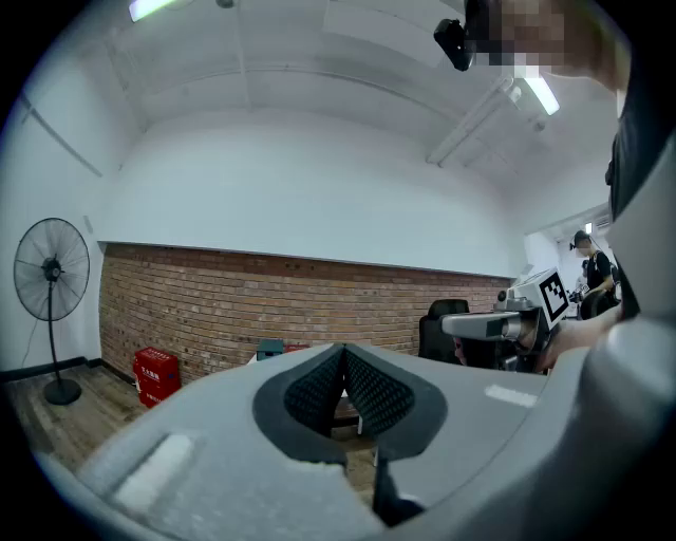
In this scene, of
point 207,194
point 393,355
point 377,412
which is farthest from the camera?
point 207,194

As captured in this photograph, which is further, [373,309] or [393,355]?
[373,309]

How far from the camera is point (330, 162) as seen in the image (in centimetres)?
128.3

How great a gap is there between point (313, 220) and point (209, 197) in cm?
88.2

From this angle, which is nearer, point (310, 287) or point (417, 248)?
point (310, 287)

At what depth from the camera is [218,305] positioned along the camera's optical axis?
40.75 inches

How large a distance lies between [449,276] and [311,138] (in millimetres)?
2021

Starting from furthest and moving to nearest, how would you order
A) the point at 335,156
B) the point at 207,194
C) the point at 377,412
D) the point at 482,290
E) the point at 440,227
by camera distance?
1. the point at 482,290
2. the point at 440,227
3. the point at 335,156
4. the point at 207,194
5. the point at 377,412

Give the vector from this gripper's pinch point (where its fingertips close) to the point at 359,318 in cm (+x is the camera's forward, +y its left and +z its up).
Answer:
(115.3, -15.2, -35.2)

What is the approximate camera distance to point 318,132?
4.327 feet

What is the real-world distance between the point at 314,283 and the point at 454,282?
4.996 feet

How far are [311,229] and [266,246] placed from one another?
0.342 metres

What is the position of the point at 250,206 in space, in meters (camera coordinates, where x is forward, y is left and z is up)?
(1.071, 0.675, 0.475)

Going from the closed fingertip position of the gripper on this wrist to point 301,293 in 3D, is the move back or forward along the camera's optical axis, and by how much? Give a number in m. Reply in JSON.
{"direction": "forward", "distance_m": 1.087}

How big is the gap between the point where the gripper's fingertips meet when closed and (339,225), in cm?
116.2

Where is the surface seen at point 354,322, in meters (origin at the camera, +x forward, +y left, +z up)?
(1.249, -0.116, -0.435)

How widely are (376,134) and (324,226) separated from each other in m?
1.379

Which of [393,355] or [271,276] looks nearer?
[393,355]

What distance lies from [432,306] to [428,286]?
0.300 metres

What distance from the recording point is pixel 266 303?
1126mm

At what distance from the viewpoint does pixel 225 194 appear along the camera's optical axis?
1.036 meters

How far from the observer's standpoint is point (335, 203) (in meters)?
1.226

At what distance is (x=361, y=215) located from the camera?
4.142 ft

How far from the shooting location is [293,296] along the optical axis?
1.179m

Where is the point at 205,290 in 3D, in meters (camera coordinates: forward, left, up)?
(1.028, 1.055, -0.165)

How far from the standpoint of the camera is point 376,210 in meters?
1.302

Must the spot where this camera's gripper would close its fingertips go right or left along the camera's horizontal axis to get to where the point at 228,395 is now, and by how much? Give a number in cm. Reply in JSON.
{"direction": "left", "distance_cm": 5.3}
